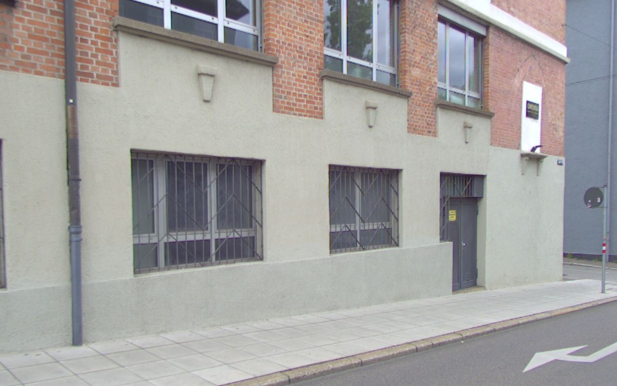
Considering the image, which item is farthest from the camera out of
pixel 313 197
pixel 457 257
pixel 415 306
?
pixel 457 257

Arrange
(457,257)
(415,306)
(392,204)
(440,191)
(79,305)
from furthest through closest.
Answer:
(457,257) → (440,191) → (392,204) → (415,306) → (79,305)

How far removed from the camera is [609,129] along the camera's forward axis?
27144 millimetres

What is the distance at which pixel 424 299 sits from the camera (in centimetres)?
1110

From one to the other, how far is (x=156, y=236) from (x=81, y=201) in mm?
1355

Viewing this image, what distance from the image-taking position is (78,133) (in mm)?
5641

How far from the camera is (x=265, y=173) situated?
8.04 meters

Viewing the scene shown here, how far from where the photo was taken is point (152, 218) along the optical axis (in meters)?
6.83

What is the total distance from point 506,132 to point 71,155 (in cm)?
1216

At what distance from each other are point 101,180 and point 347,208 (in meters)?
5.04

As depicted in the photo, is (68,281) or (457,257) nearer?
(68,281)

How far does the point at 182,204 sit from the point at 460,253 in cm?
834

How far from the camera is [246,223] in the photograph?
26.4 feet

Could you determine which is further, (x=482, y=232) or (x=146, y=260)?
(x=482, y=232)

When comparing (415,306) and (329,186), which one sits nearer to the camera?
(329,186)

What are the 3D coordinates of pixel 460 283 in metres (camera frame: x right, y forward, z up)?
(3.76, 13.03, -2.21)

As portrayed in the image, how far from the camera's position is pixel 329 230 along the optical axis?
9.05 m

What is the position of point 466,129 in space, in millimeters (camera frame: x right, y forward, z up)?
(3752, 12791, 1447)

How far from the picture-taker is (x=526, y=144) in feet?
50.8

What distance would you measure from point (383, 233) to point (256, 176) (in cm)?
351

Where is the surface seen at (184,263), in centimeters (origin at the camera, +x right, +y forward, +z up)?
(-180, 709, -98)

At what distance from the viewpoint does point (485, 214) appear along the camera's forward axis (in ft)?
46.3

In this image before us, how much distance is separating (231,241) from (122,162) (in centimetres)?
223
